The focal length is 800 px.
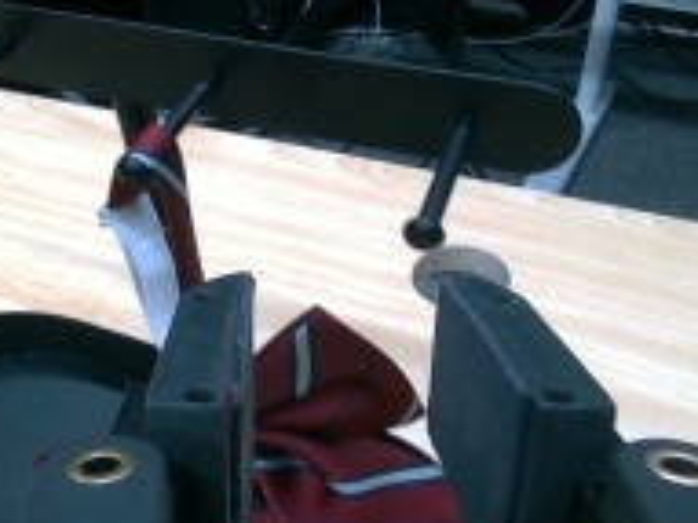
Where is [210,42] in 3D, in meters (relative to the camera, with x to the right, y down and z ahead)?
(-0.035, -0.054, 0.199)

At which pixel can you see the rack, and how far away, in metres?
[148,60], 0.209 metres

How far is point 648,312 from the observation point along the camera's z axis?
392mm

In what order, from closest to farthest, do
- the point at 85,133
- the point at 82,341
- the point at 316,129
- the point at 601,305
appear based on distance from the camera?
the point at 316,129 → the point at 82,341 → the point at 601,305 → the point at 85,133

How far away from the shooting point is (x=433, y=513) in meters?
0.243

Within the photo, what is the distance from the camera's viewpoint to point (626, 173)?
1.555 metres

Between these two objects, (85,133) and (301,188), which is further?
(85,133)

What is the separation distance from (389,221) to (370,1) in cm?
161.1

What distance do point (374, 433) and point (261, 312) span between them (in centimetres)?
17.7

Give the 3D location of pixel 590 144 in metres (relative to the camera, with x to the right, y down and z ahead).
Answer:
(0.471, -0.228, 1.633)

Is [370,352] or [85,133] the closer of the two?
[370,352]

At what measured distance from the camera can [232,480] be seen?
0.247 feet

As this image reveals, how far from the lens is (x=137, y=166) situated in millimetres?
179

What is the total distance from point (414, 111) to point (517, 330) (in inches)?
4.38

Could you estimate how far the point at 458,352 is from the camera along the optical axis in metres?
0.097

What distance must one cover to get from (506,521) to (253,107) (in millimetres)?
149

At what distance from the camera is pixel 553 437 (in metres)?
0.076

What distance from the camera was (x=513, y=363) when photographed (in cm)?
8.4

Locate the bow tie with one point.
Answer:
(330, 480)
